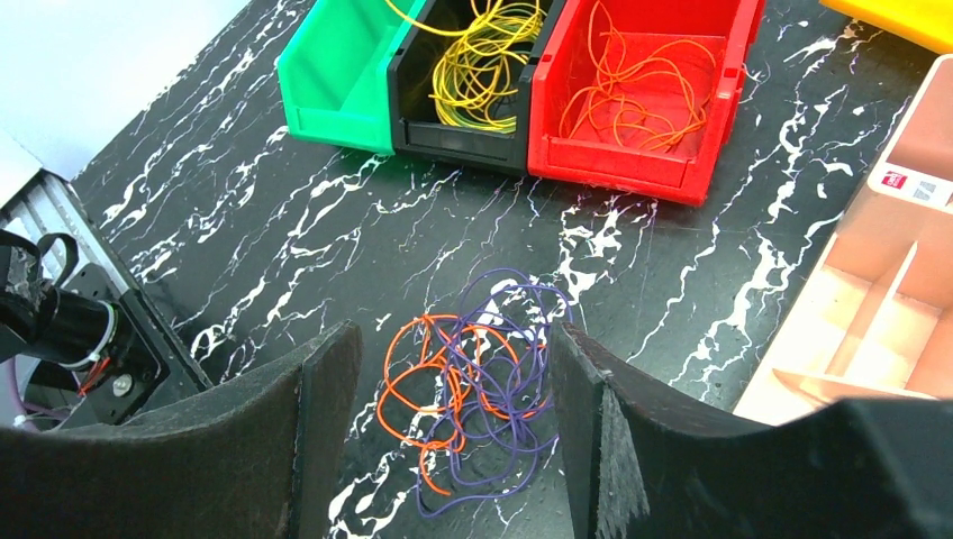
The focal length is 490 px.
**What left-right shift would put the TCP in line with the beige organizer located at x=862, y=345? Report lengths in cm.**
18.1 centimeters to the right

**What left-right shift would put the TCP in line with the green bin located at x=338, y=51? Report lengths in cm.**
12.1 centimeters to the left

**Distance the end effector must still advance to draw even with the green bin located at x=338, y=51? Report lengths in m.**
0.385 meters

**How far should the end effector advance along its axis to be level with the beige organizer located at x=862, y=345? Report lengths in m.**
0.029 meters

